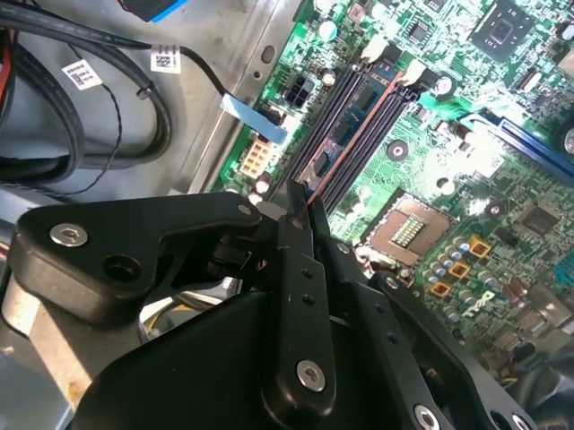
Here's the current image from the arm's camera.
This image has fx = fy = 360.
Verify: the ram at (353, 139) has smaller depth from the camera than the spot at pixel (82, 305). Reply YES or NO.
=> NO
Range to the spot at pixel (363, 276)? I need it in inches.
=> Looks like 4.4 in.
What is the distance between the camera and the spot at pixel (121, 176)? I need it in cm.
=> Estimated at 21.7 cm.
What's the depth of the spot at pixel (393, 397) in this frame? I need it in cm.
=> Approximately 6.5 cm.
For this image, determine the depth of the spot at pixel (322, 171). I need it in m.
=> The camera is 0.196 m from the spot at pixel (322, 171).
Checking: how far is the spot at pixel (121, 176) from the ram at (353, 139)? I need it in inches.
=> It's about 5.6 in.
